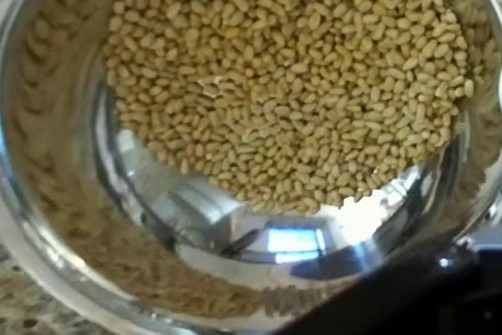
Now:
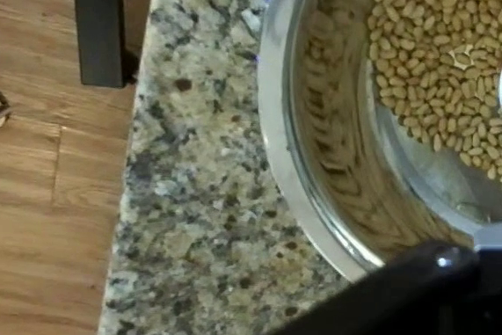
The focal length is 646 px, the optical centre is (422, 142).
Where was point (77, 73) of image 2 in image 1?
out of view
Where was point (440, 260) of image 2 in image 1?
on the gripper
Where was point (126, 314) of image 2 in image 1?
out of view
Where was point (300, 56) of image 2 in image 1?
[8, 88]
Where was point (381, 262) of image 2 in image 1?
[100, 288]
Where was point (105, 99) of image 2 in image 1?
out of view
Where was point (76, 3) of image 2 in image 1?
out of view
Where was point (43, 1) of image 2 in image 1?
out of view
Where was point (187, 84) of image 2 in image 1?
out of view
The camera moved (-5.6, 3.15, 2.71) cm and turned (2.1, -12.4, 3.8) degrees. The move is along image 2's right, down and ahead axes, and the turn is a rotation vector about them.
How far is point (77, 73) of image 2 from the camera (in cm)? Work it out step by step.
In image 1: out of view, so can't triangulate
Depth: about 118.1 cm
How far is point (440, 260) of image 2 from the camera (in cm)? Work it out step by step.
In image 1: it moves with the camera, so can't triangulate
Depth: about 11.9 cm
